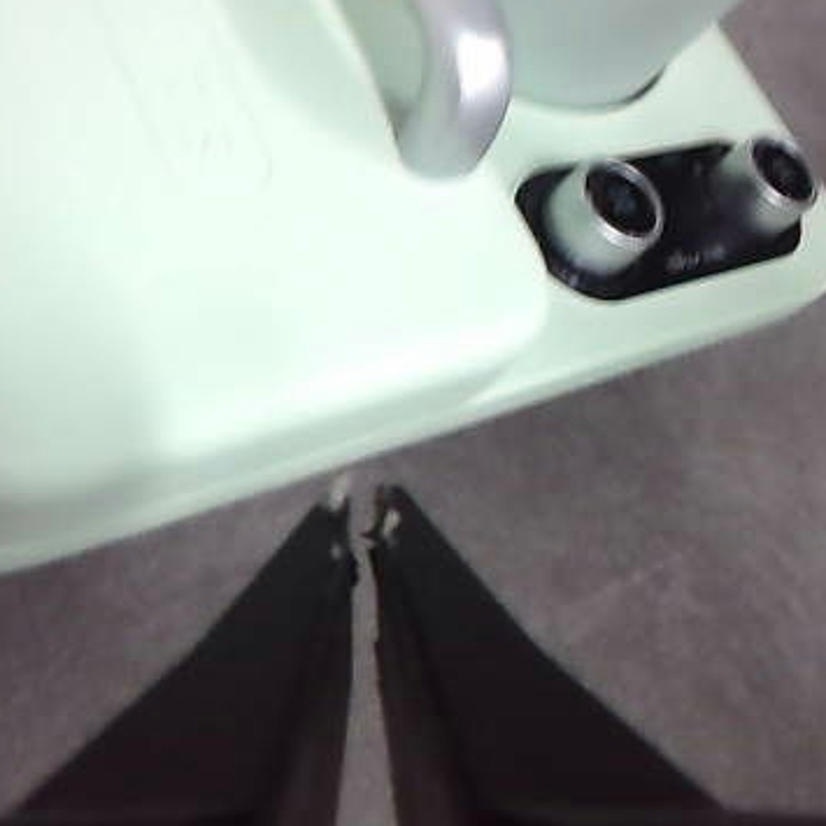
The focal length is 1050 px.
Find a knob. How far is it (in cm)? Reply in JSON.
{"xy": [608, 217], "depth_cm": 31.8}
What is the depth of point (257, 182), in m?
0.26
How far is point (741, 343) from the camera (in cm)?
43.1
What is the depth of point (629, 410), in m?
0.39
